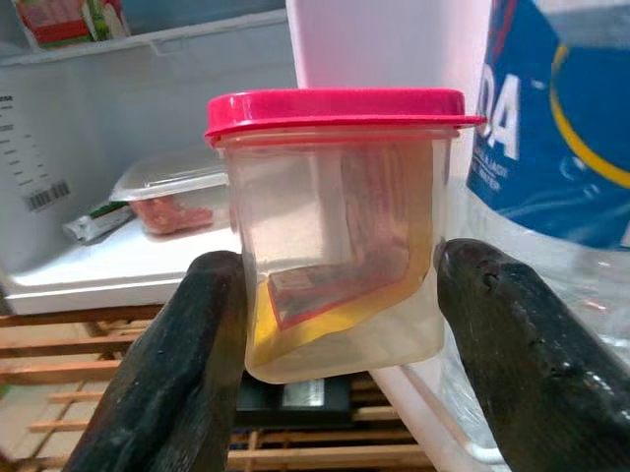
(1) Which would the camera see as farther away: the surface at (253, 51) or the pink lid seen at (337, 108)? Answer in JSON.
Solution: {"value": "surface at (253, 51)"}
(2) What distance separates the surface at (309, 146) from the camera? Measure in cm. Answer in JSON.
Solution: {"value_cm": 8.4}
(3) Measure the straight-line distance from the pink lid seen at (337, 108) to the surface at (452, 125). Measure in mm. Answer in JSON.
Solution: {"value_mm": 27}
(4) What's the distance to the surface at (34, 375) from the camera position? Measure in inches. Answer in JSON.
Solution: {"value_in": 13.6}
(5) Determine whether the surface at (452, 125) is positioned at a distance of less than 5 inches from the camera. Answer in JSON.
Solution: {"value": true}
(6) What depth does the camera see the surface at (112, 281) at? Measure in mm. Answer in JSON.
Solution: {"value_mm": 377}
